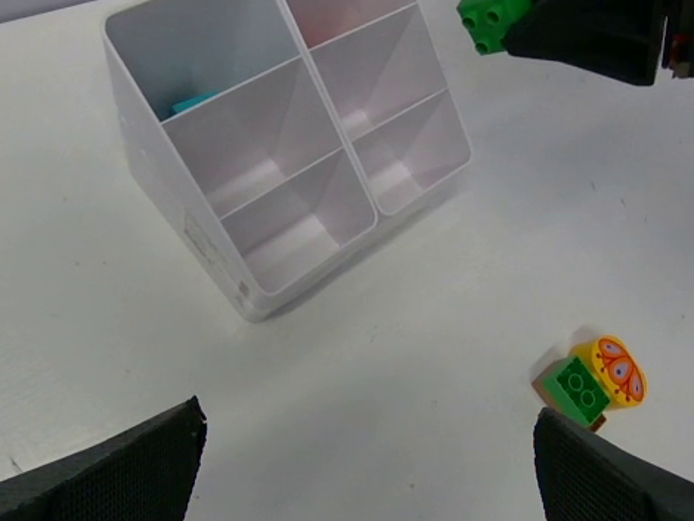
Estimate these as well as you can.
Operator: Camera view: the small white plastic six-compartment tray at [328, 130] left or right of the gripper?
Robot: left
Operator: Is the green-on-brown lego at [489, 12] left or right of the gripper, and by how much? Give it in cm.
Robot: right: 5.6 cm
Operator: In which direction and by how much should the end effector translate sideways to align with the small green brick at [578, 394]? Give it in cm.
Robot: right: 15.2 cm
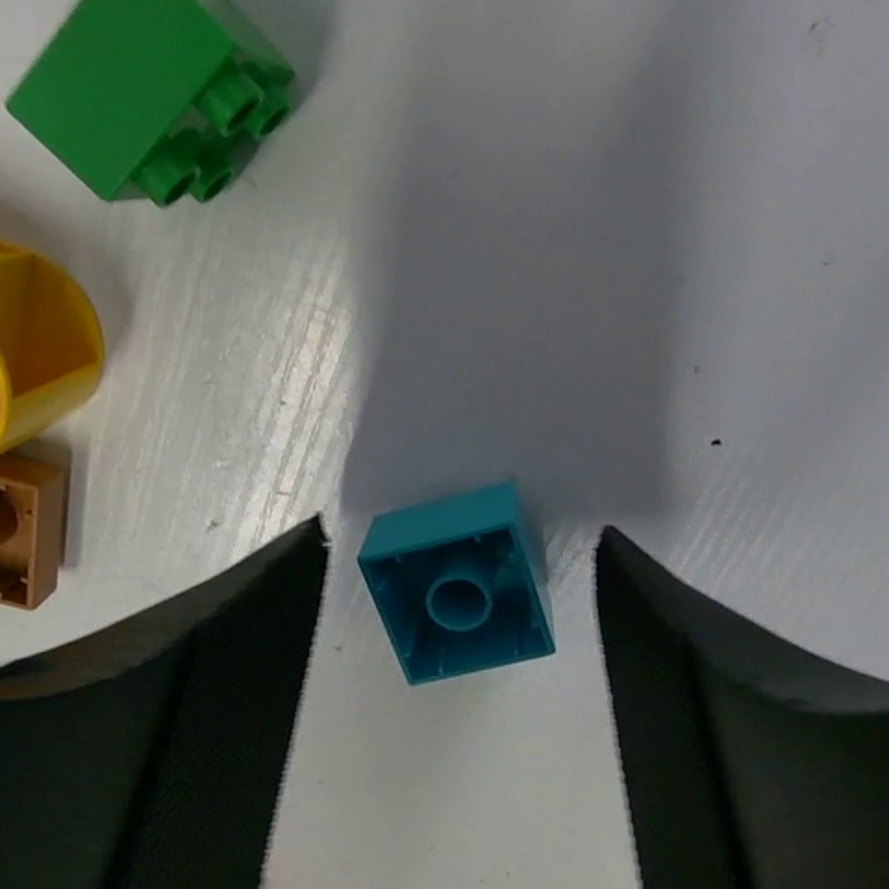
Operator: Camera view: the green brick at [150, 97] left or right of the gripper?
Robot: left
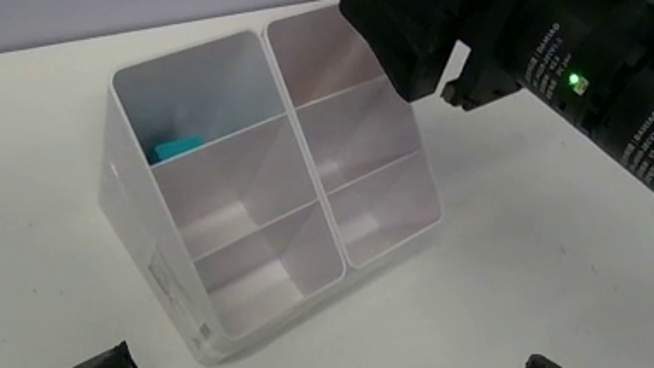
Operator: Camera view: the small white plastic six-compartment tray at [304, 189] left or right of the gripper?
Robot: left
